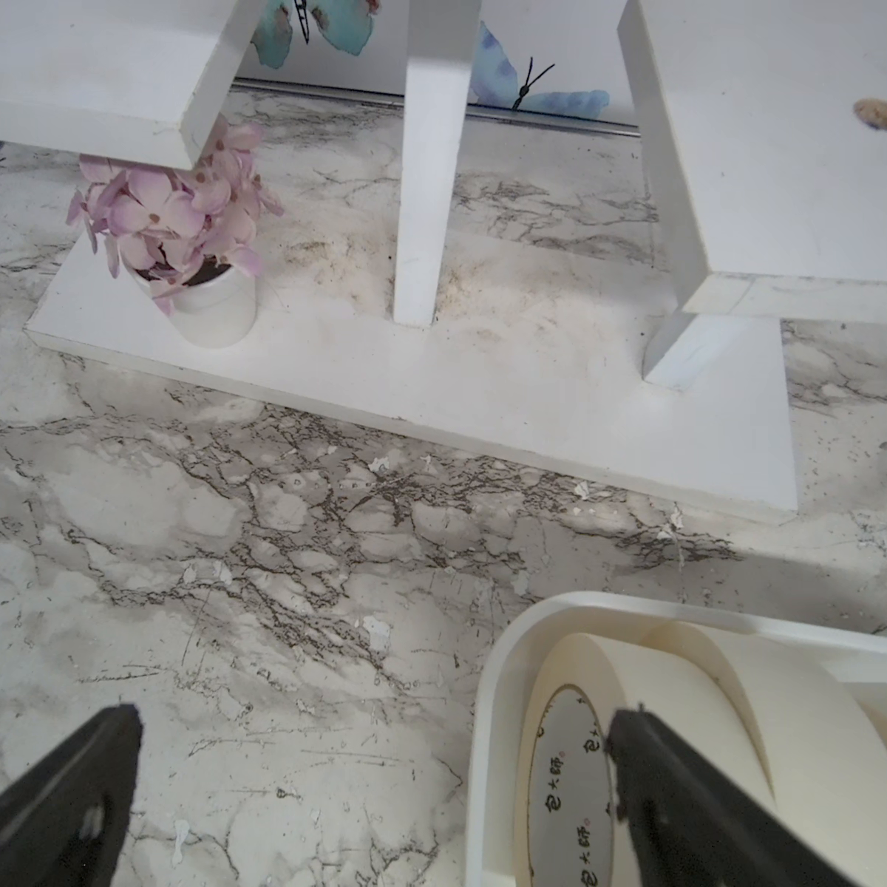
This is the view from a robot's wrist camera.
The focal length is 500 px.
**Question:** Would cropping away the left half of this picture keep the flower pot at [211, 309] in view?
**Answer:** no

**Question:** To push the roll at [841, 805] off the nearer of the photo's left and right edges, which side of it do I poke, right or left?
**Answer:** left

